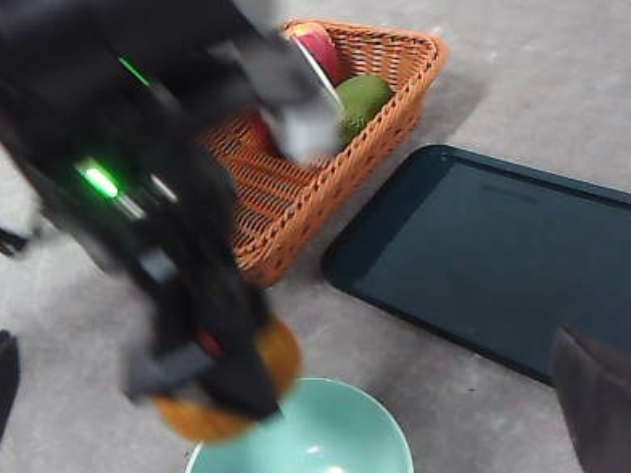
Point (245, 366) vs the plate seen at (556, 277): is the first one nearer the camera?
Yes

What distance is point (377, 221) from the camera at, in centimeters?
Around 56.5 centimeters

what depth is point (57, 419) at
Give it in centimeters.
Around 50.8 centimeters

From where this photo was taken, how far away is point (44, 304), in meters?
Around 0.592 meters

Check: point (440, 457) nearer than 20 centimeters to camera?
No

